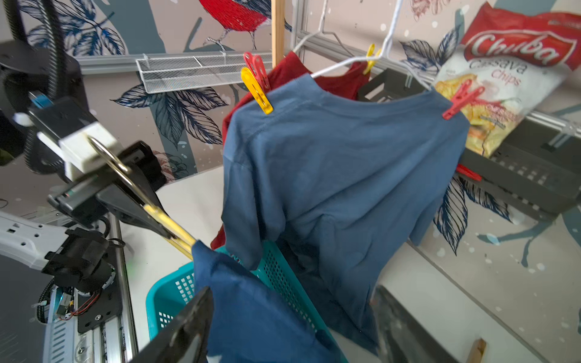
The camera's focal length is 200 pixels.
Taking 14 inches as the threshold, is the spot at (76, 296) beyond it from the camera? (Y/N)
Y
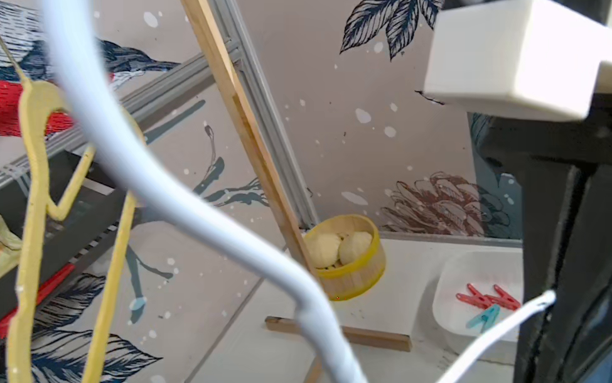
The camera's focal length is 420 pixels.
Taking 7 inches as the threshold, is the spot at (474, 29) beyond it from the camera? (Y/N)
N
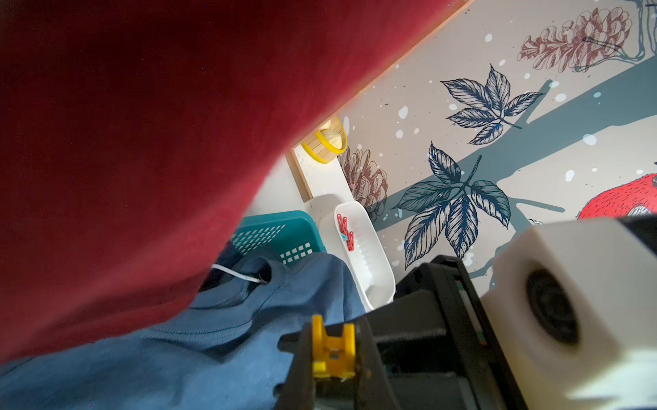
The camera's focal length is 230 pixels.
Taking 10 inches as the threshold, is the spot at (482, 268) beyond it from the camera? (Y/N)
Y
